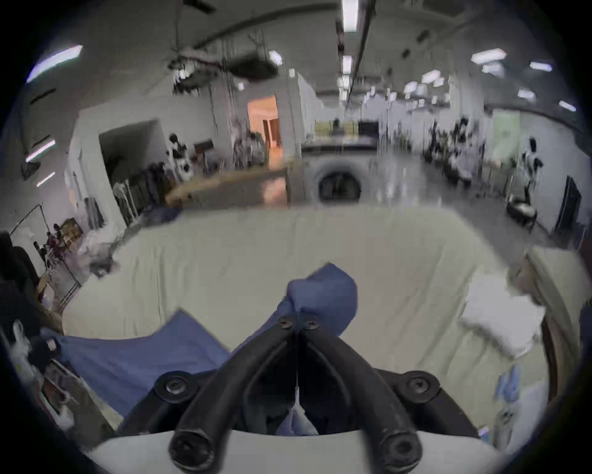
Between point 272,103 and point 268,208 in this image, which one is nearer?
point 268,208

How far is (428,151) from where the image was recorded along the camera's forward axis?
440.1 centimetres

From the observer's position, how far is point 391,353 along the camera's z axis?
10.89 inches

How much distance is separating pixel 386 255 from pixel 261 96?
6.73 m

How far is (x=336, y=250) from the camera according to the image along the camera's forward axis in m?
0.58

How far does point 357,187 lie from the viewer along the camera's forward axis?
1321 millimetres

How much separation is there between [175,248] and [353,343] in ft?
2.62

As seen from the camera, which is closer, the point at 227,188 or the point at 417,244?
the point at 417,244

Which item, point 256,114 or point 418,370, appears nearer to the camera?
point 418,370

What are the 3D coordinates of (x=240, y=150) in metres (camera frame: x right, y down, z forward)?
(-0.413, -0.644, 1.160)

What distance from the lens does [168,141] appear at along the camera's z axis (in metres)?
3.62

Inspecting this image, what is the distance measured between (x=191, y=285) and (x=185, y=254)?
0.21m

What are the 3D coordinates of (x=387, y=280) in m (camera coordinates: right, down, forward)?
(0.256, 0.120, 0.442)

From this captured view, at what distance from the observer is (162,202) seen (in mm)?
4035

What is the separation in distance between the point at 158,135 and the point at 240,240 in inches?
213.97

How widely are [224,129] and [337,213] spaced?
614.1cm

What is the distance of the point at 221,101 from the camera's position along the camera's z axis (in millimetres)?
4438

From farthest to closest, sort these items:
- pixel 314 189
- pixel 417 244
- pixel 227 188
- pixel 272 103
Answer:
1. pixel 272 103
2. pixel 314 189
3. pixel 227 188
4. pixel 417 244

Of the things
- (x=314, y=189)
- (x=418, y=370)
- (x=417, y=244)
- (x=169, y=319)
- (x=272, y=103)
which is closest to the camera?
(x=418, y=370)

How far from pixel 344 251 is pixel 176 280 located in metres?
0.60

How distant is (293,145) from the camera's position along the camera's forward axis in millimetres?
5626

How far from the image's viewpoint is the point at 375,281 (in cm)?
44.6

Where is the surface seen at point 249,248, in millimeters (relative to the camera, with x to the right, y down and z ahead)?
(-176, 43, 647)
